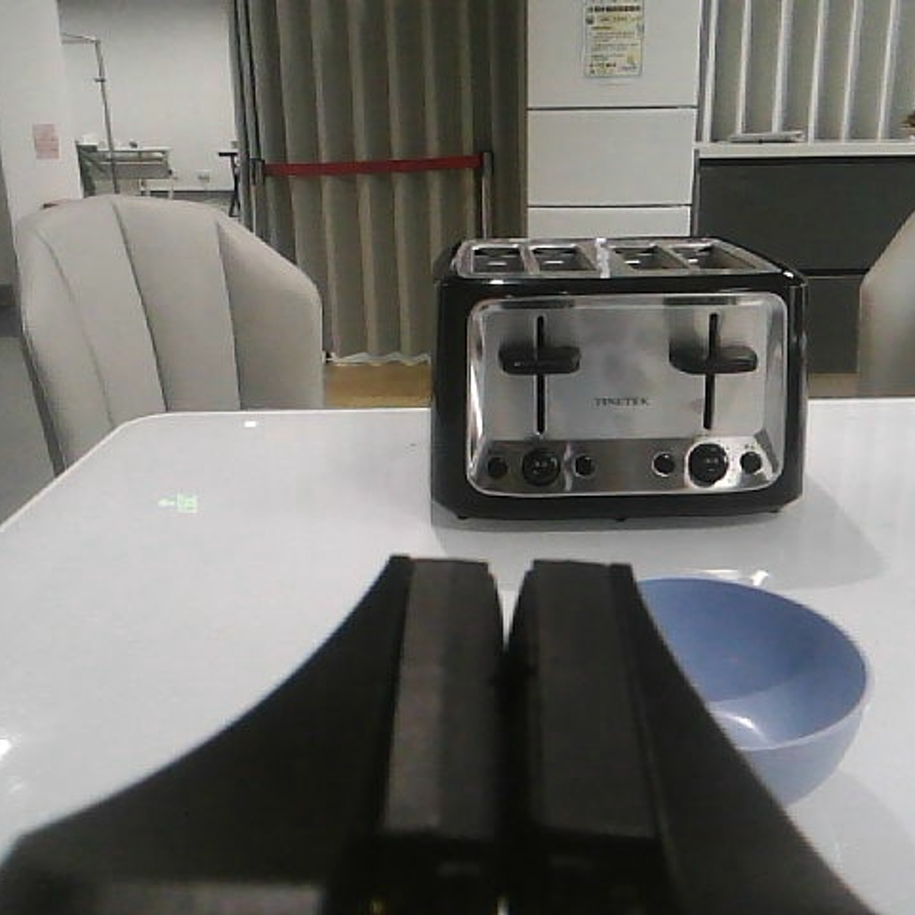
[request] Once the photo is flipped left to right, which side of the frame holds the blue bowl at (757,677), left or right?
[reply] Left.
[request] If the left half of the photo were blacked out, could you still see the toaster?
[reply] Yes.
